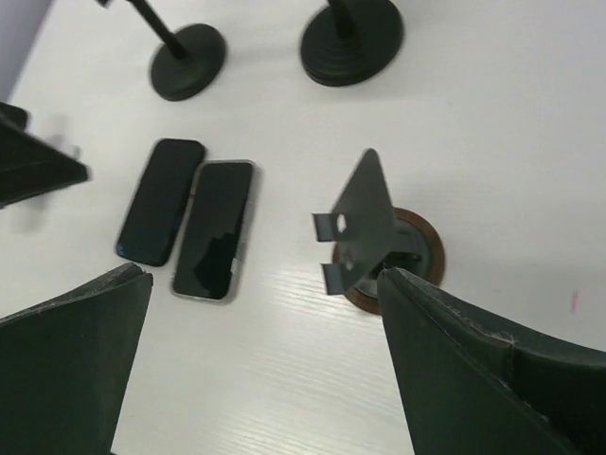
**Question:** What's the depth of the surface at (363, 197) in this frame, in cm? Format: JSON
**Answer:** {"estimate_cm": 26.9}

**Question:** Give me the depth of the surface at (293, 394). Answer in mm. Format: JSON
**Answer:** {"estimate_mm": 345}

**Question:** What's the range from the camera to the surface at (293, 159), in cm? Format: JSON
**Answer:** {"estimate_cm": 42.1}

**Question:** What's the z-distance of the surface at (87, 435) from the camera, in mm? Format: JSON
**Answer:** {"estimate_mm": 95}

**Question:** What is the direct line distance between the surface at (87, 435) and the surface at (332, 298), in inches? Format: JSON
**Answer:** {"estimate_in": 10.9}

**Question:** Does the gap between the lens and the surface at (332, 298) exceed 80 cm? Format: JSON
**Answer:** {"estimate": false}

